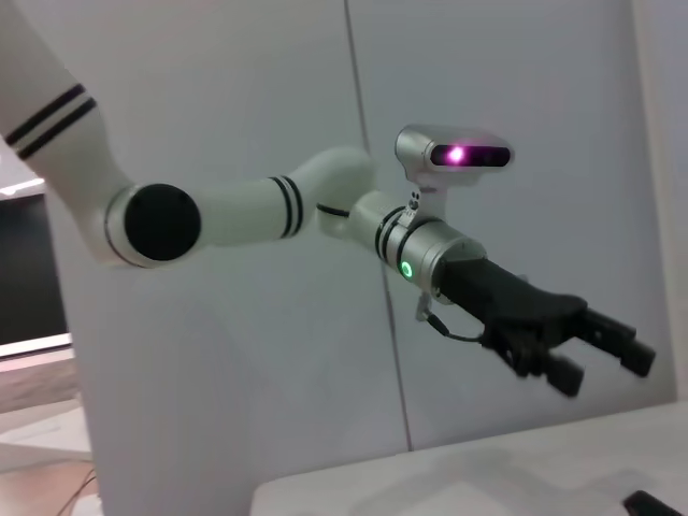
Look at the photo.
* **estimated depth of the spot at (113, 430):** 78.7 centimetres
* **estimated depth of the spot at (109, 273):** 76.2 centimetres
* **estimated depth of the spot at (577, 130):** 82.0 centimetres
* **estimated depth of the spot at (178, 22):** 73.8 centimetres
* **estimated depth of the spot at (496, 333):** 50.2 centimetres
* **estimated depth of the spot at (448, 439):** 85.4 centimetres
